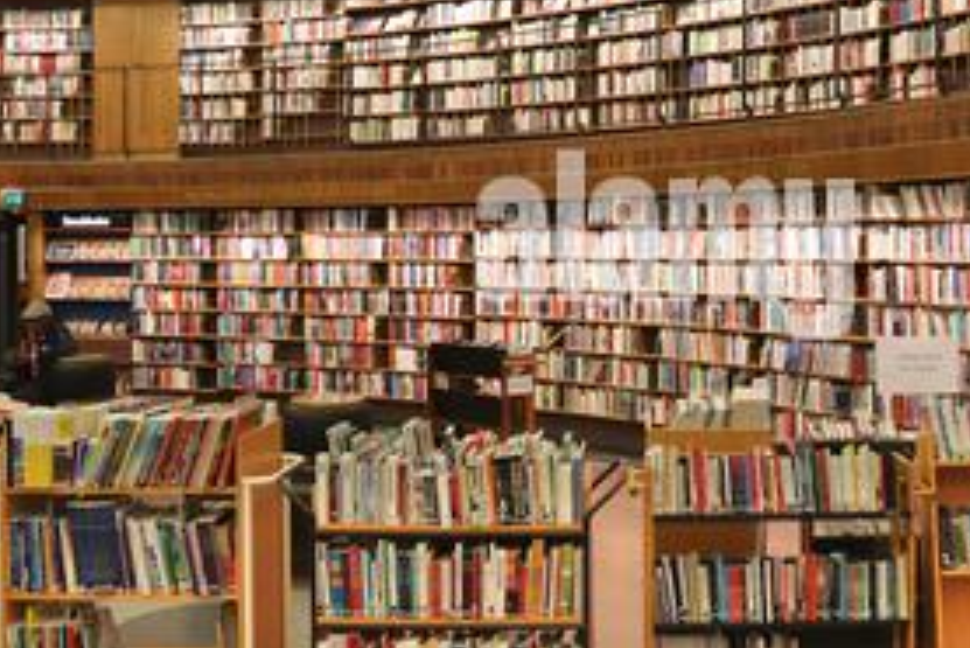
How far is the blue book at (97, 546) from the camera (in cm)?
482.0
